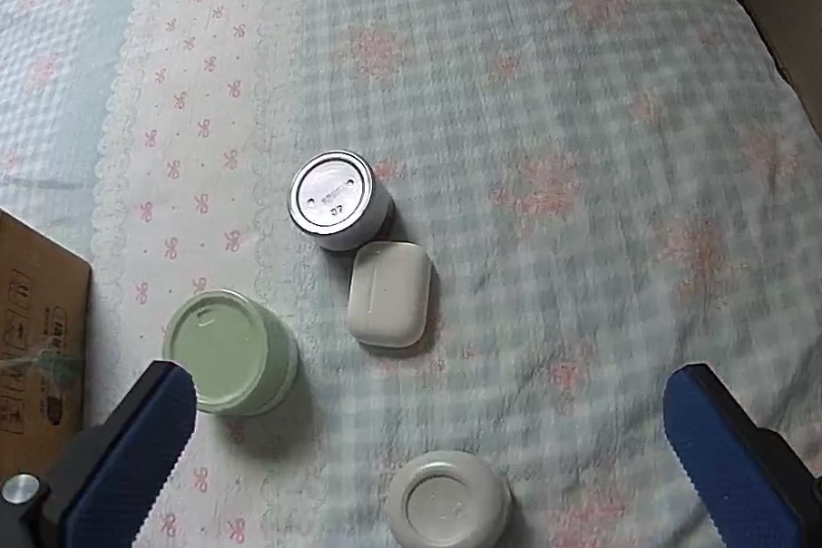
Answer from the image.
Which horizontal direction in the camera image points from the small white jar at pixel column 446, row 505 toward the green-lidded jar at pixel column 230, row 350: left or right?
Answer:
left
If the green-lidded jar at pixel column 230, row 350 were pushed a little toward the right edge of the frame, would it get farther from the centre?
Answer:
no
